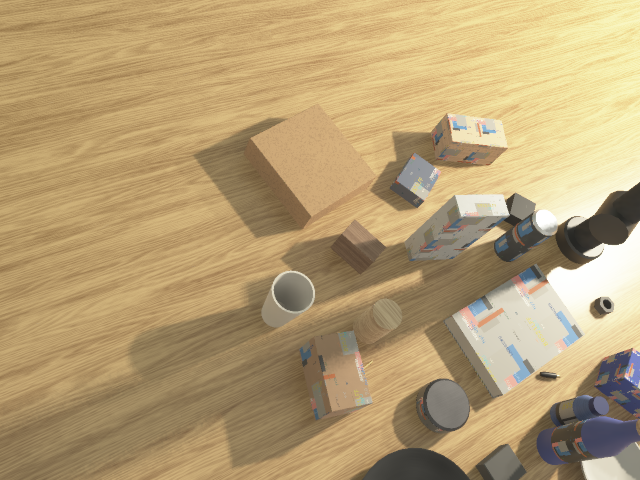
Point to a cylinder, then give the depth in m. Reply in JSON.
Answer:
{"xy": [377, 321], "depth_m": 0.989}

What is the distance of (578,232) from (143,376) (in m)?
0.867

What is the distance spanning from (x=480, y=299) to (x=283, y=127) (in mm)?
468

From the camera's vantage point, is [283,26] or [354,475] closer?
[354,475]

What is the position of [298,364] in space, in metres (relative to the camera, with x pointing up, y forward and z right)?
(-0.199, 1.012, -0.034)

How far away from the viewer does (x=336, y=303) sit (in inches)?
42.41

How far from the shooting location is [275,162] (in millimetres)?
1090

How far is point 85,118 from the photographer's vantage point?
42.08 inches

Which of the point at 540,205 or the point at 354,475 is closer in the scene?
the point at 354,475

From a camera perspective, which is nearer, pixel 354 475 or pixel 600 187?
pixel 354 475

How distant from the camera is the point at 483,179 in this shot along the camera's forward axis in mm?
1298

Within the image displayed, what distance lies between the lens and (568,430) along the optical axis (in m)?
1.024

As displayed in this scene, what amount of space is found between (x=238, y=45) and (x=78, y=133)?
1.201ft

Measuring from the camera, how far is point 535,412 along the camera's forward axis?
43.86 inches

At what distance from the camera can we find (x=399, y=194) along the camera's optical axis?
3.968 ft

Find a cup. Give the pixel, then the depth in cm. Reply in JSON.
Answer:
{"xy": [289, 296], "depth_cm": 101.7}

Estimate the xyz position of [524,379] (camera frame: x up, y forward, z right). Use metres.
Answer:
(-0.242, 1.097, 0.355)

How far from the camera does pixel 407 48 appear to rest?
1.384m

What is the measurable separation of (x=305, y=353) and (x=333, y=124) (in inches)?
16.90
